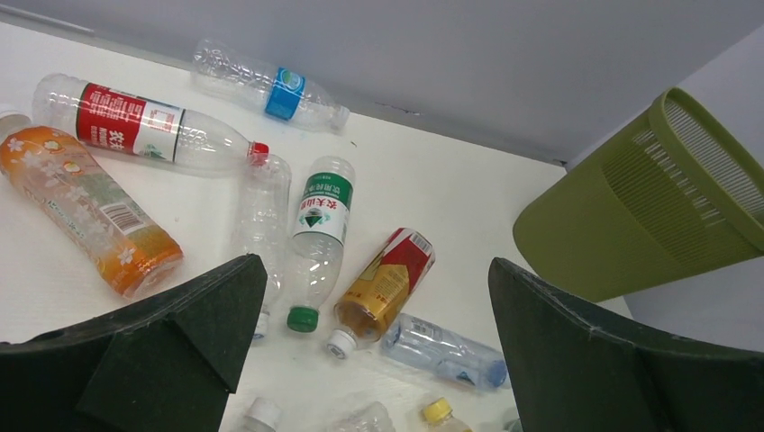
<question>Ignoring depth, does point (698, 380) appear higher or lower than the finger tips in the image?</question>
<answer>In the image, point (698, 380) appears lower than the finger tips.</answer>
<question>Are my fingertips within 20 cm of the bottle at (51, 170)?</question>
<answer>No.</answer>
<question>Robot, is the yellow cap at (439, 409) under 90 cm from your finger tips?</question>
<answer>Yes.</answer>
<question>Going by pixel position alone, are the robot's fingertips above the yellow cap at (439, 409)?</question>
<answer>Yes.</answer>
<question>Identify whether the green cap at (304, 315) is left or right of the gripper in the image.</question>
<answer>Pretty sure it's left.</answer>
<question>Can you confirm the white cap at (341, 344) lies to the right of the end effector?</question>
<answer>No.</answer>
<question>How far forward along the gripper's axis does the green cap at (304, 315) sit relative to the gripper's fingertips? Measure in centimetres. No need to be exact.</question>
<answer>10 cm in the pointing direction.</answer>
